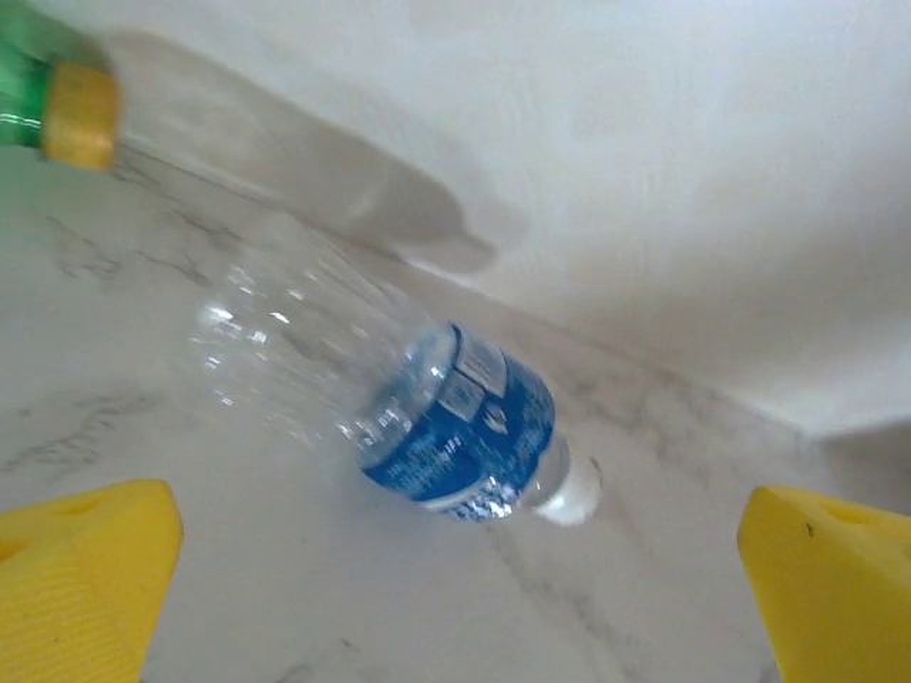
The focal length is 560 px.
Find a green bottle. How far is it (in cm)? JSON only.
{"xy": [59, 103], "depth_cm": 16.5}
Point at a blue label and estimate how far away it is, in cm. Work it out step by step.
Position in the image: (466, 461)
Edges: (428, 507), (517, 361)
Apparent size = sqrt((517 - 428)**2 + (507 - 361)**2) = 171 px
Actual size ~ 5.9 cm
Distance = focal length * actual size / apparent size = 560 * 5.9 / 171 = 19.3 cm
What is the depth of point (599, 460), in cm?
29.3
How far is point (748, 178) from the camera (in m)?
0.202
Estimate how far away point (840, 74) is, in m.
0.163
